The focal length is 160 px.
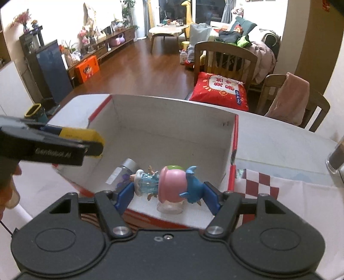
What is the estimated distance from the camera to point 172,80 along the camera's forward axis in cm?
204.6

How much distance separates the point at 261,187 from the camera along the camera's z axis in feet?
0.937

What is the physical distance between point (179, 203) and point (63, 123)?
0.498 meters

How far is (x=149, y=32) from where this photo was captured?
2.584m

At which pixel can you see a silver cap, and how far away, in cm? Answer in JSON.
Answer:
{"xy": [129, 164], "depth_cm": 29.5}

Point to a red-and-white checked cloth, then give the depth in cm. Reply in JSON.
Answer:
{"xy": [258, 185], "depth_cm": 28.8}

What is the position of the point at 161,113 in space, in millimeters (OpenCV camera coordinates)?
(-15, -71, 334)

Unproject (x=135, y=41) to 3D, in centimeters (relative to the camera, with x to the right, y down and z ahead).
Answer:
(-92.4, -288.2, 363.8)

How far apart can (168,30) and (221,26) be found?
1.476 m

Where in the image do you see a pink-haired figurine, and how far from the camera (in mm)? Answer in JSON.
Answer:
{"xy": [169, 182], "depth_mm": 129}

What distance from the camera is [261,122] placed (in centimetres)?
41.5

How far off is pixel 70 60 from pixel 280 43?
2.864 meters

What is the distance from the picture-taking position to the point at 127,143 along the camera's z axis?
1.227 feet

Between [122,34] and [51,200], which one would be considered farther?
[122,34]

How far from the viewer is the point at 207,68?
1504 millimetres

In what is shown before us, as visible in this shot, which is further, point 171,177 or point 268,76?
point 268,76

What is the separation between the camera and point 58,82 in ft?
5.756

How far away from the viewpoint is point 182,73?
2.171m

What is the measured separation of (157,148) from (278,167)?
295mm

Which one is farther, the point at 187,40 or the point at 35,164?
the point at 187,40
